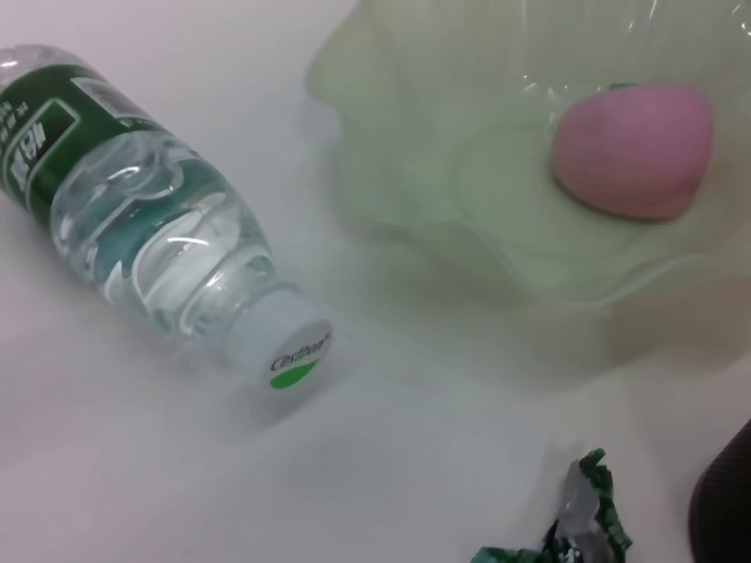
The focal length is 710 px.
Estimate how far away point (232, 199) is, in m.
0.25
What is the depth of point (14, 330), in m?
0.27
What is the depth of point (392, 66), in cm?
32.1
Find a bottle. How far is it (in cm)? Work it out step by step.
Pixel: (154, 224)
Opposite edges: (97, 291), (206, 161)
Apparent span = sqrt((206 - 97)**2 + (291 - 161)**2) = 170 px
Real span ~ 5.8 cm
Distance = focal length * real span / apparent span = 710 * 5.8 / 170 = 24.2 cm
